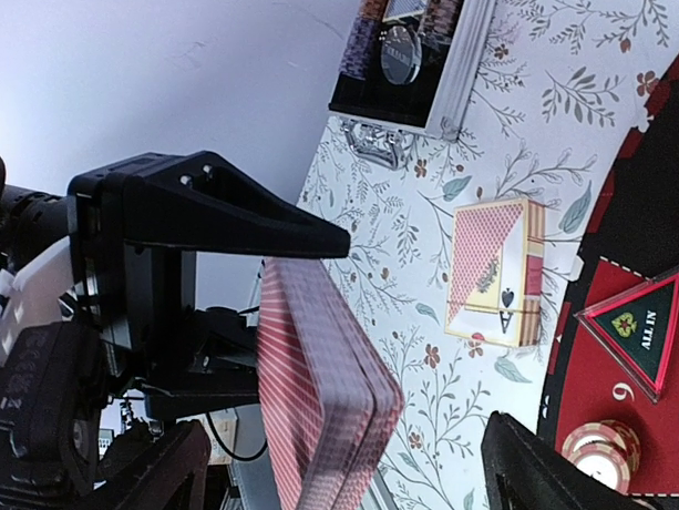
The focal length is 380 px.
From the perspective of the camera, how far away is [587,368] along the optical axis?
0.571ft

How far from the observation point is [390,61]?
1.139 ft

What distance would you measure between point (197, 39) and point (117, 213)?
45.4 cm

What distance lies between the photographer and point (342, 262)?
17.02 inches

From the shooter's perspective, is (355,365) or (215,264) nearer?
(355,365)

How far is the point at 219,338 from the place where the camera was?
178 millimetres

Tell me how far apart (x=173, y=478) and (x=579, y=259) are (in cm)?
21.9

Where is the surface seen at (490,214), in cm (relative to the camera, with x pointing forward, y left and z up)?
(23.2, -9.8, 2.6)

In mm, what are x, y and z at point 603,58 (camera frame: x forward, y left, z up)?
(174, -165, 122)

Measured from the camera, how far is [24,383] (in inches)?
2.49

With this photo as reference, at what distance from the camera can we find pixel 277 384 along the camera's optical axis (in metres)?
0.115

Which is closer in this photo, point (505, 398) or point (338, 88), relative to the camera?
point (505, 398)

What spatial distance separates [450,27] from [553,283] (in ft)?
0.693

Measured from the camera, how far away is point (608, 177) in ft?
0.572

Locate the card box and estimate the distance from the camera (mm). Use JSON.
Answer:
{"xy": [497, 273], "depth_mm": 221}

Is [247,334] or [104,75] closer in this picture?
[247,334]

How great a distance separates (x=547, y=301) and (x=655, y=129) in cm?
12.2

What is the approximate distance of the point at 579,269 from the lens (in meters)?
0.188
